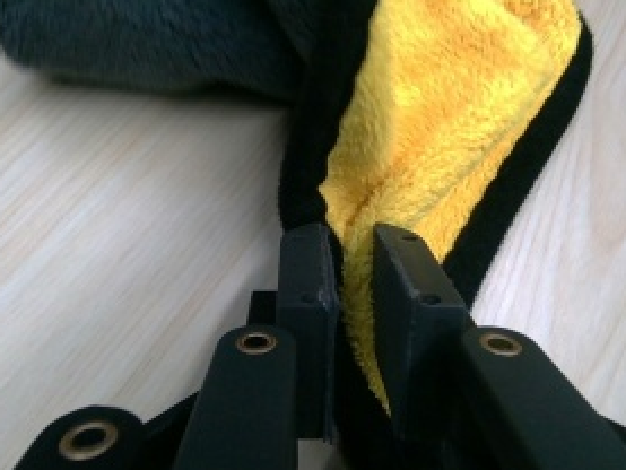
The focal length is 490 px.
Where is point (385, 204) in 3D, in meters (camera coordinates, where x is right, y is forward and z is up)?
(0.015, 0.101, 0.006)

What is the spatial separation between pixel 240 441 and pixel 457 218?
0.074m

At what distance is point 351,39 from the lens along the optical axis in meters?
0.093

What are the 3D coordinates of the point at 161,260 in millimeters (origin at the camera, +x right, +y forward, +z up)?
(-36, 115, -6)

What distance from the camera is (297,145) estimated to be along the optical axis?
0.099 metres

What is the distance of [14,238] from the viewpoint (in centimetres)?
11.3

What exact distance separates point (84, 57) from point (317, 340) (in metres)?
0.094

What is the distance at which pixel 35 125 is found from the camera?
0.127 meters

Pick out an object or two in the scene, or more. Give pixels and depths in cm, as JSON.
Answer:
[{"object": "cloth", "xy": [459, 98], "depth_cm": 11.1}]

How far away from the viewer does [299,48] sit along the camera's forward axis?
108mm

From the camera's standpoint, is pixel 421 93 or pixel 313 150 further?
pixel 421 93

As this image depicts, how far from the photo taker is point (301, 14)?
97mm

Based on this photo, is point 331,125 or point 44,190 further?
point 44,190

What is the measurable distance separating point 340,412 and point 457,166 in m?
0.055

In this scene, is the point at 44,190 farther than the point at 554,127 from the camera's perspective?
No

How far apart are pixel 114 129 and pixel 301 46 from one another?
58 millimetres

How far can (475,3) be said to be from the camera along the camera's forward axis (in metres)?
0.116

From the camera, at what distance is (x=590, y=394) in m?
0.113
